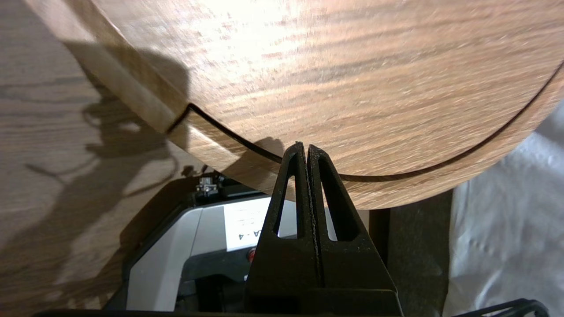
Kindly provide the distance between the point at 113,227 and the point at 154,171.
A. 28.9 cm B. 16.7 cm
B
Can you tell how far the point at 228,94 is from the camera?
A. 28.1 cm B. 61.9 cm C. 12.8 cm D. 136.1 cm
C
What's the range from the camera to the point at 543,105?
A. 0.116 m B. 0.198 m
B
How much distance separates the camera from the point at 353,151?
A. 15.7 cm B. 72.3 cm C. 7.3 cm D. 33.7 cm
A
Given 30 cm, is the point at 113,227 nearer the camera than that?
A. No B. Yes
A
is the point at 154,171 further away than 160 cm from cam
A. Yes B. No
B
